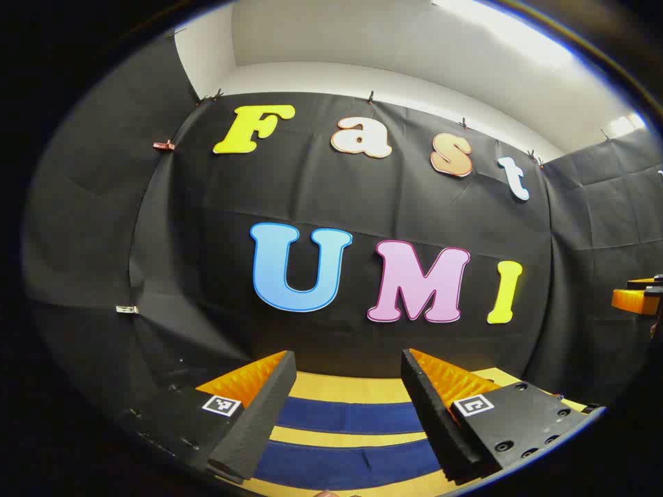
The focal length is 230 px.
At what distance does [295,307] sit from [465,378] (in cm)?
66.3

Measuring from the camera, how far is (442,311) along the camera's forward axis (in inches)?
27.12

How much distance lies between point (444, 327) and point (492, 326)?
253mm

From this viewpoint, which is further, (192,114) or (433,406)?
(192,114)

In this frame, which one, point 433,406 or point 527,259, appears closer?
point 433,406

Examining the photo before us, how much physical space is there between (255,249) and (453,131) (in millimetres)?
1039

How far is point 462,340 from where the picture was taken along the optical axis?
68.7 centimetres

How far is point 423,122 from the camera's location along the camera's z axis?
79.1 cm

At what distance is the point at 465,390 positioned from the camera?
0.069 meters

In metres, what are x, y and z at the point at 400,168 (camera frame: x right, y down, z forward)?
(0.256, -0.348, 0.755)

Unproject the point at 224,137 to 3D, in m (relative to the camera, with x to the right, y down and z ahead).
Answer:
(-0.498, -0.571, 0.799)

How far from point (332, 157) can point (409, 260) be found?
0.513 meters

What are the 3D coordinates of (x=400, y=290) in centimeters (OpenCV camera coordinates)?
(23.0, 16.3, 70.5)

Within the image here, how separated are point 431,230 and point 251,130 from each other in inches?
34.84

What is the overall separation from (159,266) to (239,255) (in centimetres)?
32.0

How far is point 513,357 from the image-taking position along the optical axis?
663 mm

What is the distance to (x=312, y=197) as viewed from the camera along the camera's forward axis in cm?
74.9

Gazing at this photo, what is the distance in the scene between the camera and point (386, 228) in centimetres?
72.9

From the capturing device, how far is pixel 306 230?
0.734 meters

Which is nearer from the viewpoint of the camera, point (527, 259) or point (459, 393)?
point (459, 393)

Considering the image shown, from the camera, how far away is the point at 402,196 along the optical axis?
2.433 feet
